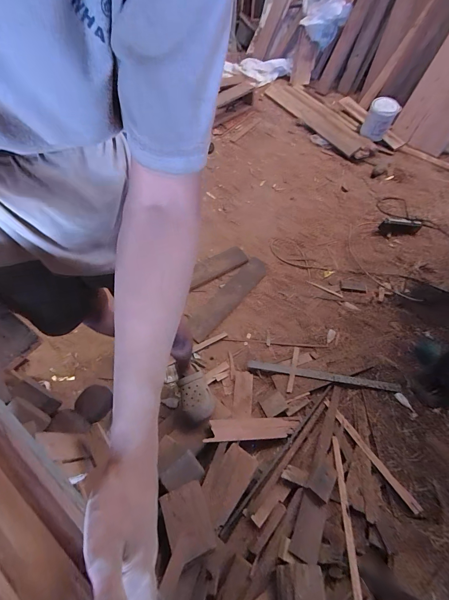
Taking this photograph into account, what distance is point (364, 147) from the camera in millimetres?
2095

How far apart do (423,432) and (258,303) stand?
33.73 inches

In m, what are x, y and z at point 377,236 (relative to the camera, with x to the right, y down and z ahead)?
(0.884, -0.367, 1.639)

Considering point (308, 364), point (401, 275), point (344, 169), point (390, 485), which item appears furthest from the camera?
point (344, 169)

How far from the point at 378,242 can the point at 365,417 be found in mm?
999

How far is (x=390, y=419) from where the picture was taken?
46.36 inches

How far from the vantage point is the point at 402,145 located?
2.197 m

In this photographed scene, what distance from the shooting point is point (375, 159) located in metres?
2.043

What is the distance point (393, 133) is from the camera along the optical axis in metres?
2.261

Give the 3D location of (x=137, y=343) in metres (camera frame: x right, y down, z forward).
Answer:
(-0.074, 0.037, 0.243)

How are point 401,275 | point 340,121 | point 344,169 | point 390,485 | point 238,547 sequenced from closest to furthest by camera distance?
point 238,547
point 390,485
point 401,275
point 344,169
point 340,121

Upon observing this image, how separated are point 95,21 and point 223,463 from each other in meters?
1.043

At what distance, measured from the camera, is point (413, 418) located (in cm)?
116.9

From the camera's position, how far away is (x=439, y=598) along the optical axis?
766mm

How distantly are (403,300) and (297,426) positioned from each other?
0.871m

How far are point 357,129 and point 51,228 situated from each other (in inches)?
100.18

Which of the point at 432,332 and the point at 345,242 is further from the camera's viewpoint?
the point at 345,242

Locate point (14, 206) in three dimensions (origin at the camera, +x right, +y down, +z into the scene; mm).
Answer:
(-279, -125, 378)

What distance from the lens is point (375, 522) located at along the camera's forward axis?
3.045 ft

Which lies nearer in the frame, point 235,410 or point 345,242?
point 235,410

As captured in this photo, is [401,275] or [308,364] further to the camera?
[401,275]

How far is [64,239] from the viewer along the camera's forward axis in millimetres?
446

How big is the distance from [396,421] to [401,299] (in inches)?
24.72
